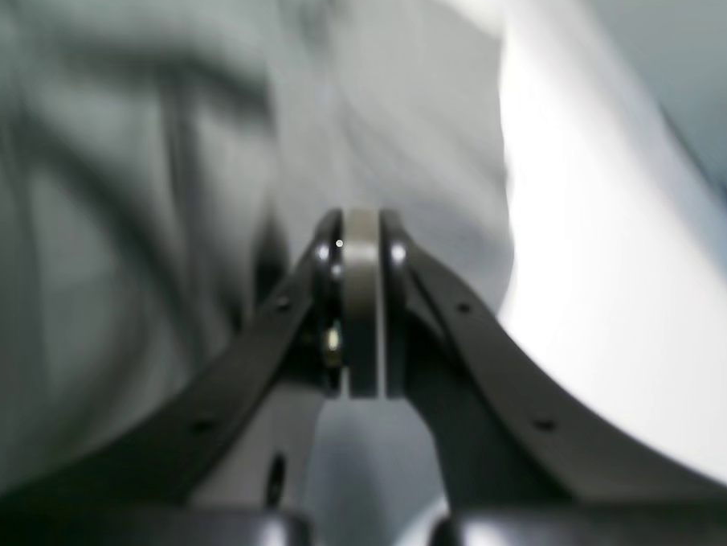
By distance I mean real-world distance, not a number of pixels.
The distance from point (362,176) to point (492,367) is 17 centimetres.
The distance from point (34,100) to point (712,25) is 50 centimetres.
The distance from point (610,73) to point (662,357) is 25 centimetres.
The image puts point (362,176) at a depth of 22 centimetres.
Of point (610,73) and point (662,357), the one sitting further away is point (610,73).
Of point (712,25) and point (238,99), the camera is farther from point (712,25).
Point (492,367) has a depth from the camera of 7 centimetres.
